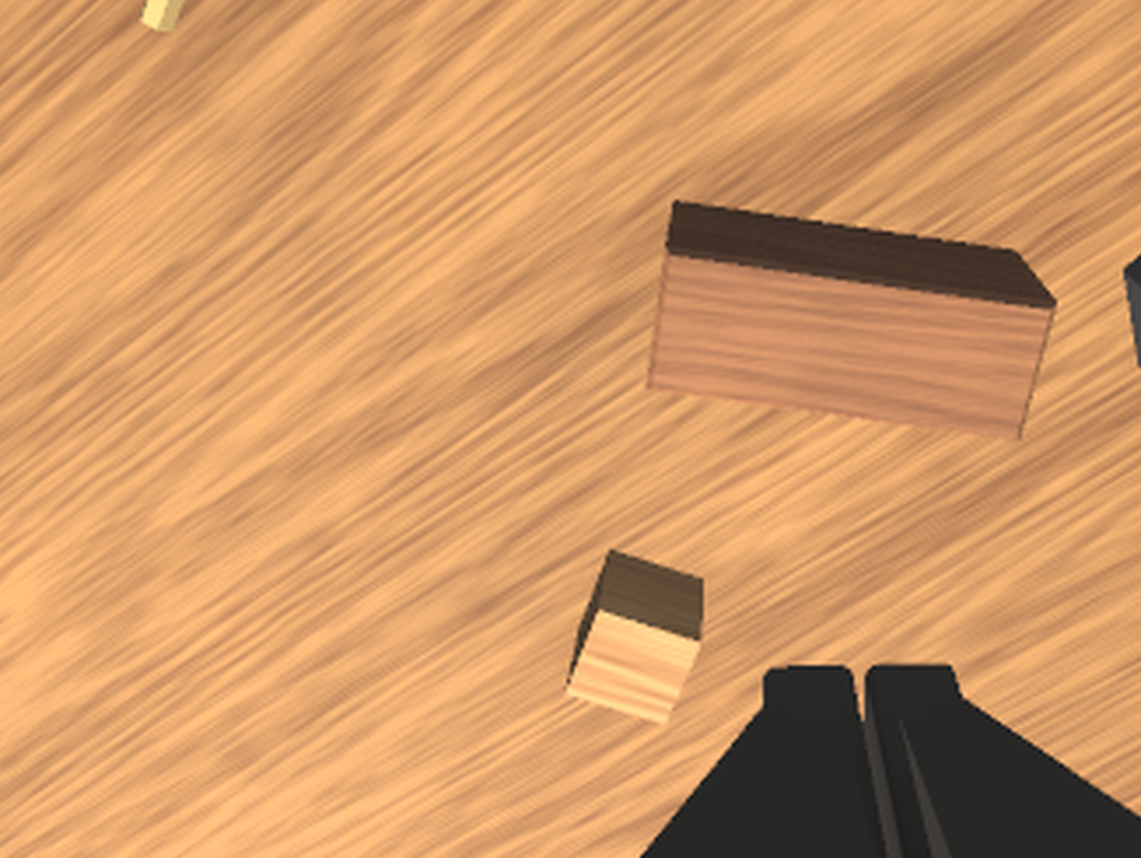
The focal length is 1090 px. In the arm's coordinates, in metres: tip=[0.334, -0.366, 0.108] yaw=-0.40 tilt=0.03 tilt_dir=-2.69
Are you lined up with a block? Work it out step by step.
Block: at (848, 320)
Going straight down, the gripper lands at: (779, 210)
Offset right in the image ≈ 0.011 m
Offset up in the image ≈ -0.011 m
Image right, in the arm's axes = (cos(yaw), sin(yaw)) = (cos(-0.40), sin(-0.40)) = (0.921, -0.389)
Image up, in the arm's axes = (-sin(yaw), cos(yaw)) = (0.389, 0.921)
Move = offset right * image right + offset up * image up = 0.011 * (0.921, -0.389) + (-0.011) * (0.389, 0.921) = (0.006, -0.014) m
New position = tip + move = (0.334, -0.366) + (0.006, -0.014) = (0.340, -0.380) m
Distance to move = sqrt(0.006^2 + (-0.014)^2) = 0.015 m
Lined up (within 0.02 m)? 0.015 < 0.02, so yes
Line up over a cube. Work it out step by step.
Cube: at (638, 639)
Going straight down, the gripper lands at: (779, 210)
Offset right in the image ≈ -0.030 m
Offset up in the image ≈ -0.085 m
Image right, in the arm's axes = (cos(yaw), sin(yaw)) = (cos(-0.40), sin(-0.40)) = (0.921, -0.389)
Image up, in the arm's axes = (-sin(yaw), cos(yaw)) = (0.389, 0.921)
Move = offset right * image right + offset up * image up = -0.030 * (0.921, -0.389) + (-0.085) * (0.389, 0.921) = (-0.061, -0.067) m
New position = tip + move = (0.334, -0.366) + (-0.061, -0.067) = (0.273, -0.433) m
Distance to move = sqrt((-0.061)^2 + (-0.067)^2) = 0.091 m
Lined up before moving (within 0.02 m)? 0.091 >= 0.02, so no
